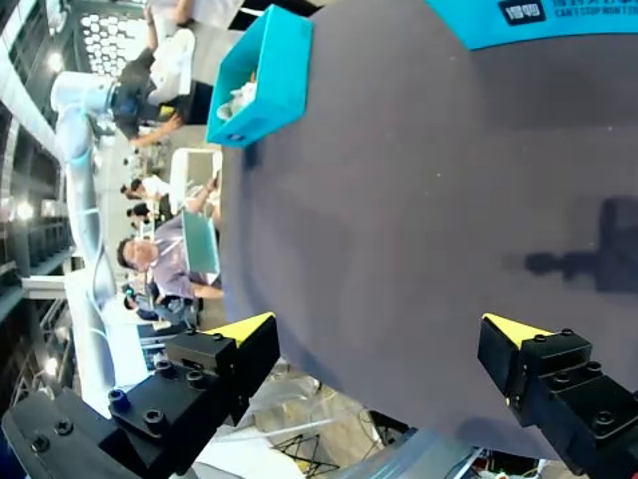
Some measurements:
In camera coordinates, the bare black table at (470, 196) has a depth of 339 millimeters.
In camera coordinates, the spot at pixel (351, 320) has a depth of 537 millimeters.
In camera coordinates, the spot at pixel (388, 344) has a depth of 467 millimeters.
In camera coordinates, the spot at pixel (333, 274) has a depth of 568 millimeters.
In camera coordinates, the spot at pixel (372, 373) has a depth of 500 millimeters.
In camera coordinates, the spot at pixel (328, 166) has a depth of 566 millimeters.
